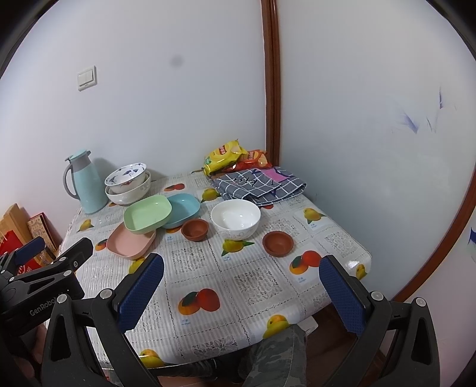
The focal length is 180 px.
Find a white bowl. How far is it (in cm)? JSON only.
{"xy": [235, 218], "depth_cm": 48.2}
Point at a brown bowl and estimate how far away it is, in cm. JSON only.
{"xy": [278, 243], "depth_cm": 42.2}
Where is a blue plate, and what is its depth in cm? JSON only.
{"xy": [186, 206], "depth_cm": 55.9}
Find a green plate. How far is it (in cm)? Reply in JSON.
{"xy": [149, 214], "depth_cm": 48.3}
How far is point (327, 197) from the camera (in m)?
0.656
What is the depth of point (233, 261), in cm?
39.4
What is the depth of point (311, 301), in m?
0.303
